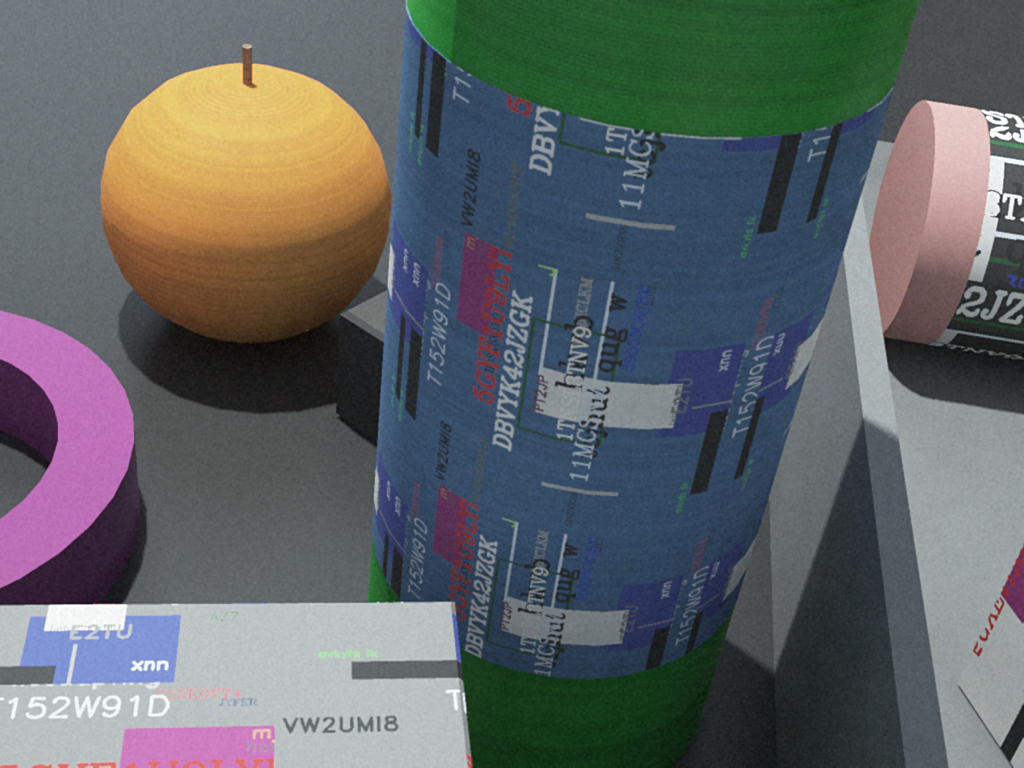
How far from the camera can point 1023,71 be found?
49.7 cm

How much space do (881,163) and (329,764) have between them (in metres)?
0.377

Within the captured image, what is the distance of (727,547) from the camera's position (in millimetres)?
241

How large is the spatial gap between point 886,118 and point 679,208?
35.7 centimetres

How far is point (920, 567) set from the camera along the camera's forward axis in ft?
1.098

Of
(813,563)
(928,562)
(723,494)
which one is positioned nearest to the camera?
(723,494)

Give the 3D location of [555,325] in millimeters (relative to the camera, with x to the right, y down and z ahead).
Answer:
(6, -9, 201)

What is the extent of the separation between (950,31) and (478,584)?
1.126 ft

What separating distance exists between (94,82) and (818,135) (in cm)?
37.1

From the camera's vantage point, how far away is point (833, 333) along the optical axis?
0.998 ft

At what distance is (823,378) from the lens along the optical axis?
30.7 centimetres

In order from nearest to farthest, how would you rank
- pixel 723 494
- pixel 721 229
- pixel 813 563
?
pixel 721 229 < pixel 723 494 < pixel 813 563

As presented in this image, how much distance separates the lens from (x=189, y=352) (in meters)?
0.375

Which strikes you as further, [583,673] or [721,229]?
[583,673]

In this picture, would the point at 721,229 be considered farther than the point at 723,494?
No

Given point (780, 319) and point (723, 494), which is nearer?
point (780, 319)

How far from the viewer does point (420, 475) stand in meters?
0.235

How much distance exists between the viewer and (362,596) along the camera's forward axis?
1.020 feet

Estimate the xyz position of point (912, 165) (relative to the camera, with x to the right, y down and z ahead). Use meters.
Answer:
(0.116, -0.063, 0.393)

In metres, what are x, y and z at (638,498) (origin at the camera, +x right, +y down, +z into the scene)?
(0.021, 0.019, 0.221)

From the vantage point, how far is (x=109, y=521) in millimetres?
295

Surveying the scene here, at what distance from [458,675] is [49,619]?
0.064 meters

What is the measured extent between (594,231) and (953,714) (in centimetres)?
16.7
